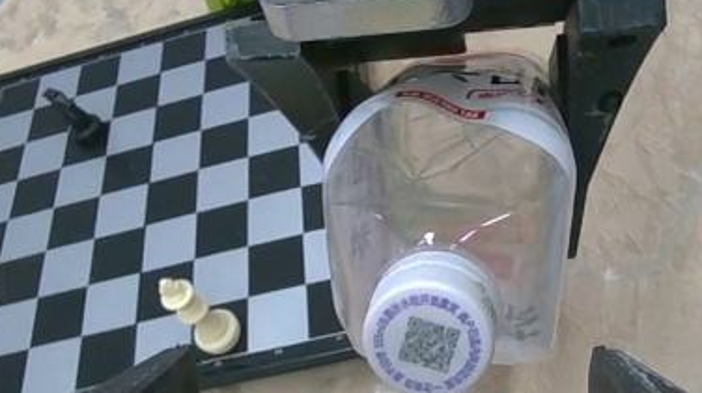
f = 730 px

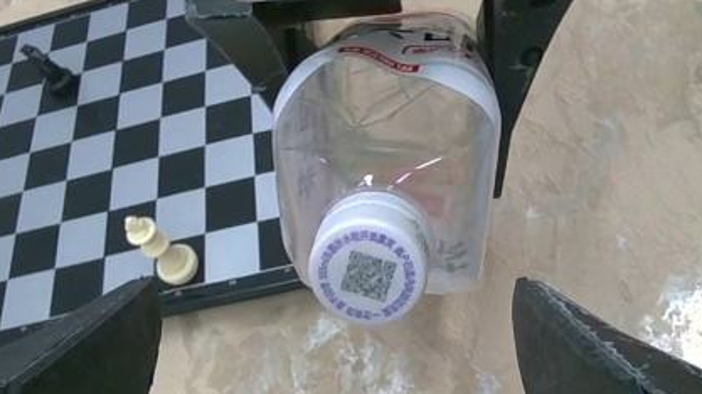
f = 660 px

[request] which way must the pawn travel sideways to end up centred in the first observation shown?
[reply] right
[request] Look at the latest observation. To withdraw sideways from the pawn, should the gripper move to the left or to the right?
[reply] right
